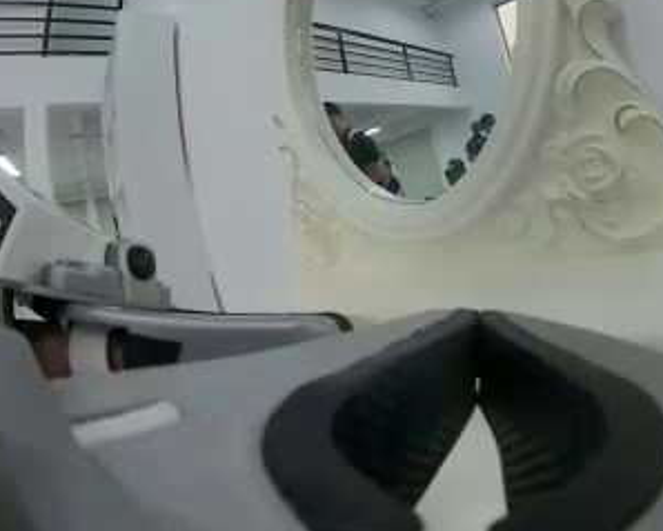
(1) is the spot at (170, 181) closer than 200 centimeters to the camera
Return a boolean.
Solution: True
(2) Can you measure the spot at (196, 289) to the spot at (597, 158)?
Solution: About 1464 millimeters apart.
